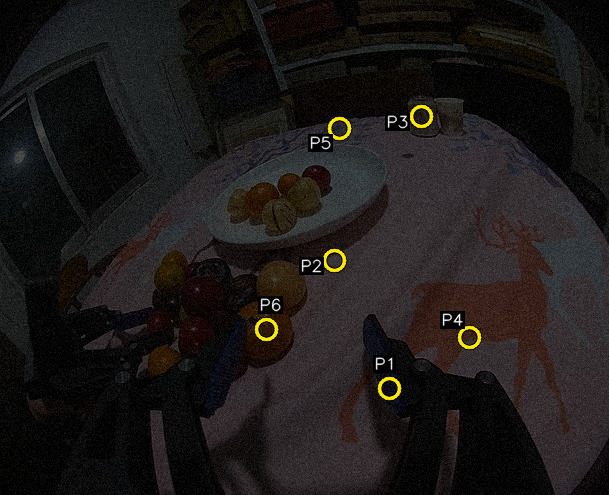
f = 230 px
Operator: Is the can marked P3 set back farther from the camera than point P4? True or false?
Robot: true
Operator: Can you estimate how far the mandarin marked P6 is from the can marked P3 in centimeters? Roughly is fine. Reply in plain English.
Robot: About 50 centimetres.
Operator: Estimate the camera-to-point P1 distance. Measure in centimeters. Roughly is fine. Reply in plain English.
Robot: That's 7 centimetres.
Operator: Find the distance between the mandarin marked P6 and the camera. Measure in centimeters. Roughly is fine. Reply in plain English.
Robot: Depth: 15 centimetres.
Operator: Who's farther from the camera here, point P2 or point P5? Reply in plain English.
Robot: Point P5 lies farther out.
